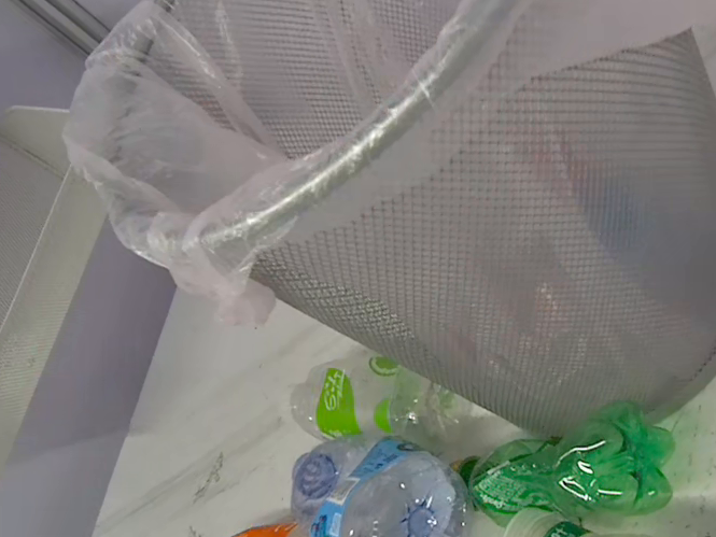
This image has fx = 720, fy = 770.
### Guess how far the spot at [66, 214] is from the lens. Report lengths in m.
It's about 0.706 meters away.

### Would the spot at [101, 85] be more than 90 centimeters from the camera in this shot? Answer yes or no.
No.

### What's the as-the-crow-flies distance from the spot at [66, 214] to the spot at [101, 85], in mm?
353 millimeters

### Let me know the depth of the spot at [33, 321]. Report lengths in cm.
Somewhere near 67.8 centimeters.

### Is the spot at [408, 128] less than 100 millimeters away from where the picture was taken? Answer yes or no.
No.

